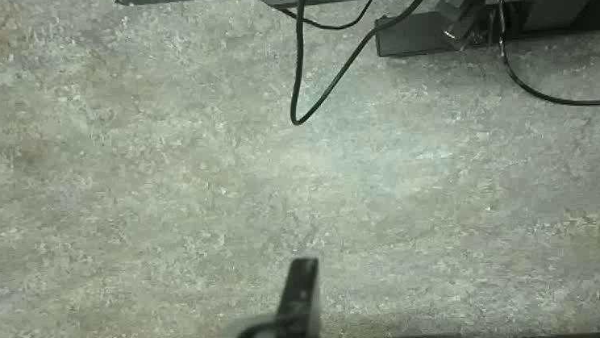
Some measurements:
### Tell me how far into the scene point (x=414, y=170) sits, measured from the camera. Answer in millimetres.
approx. 1221 mm

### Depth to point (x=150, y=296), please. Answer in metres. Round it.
approx. 1.42 m

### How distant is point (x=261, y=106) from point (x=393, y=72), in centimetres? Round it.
approx. 30 cm

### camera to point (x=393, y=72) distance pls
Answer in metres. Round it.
approx. 1.23 m

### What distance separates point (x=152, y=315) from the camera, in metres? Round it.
approx. 1.42 m

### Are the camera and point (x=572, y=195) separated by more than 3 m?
no

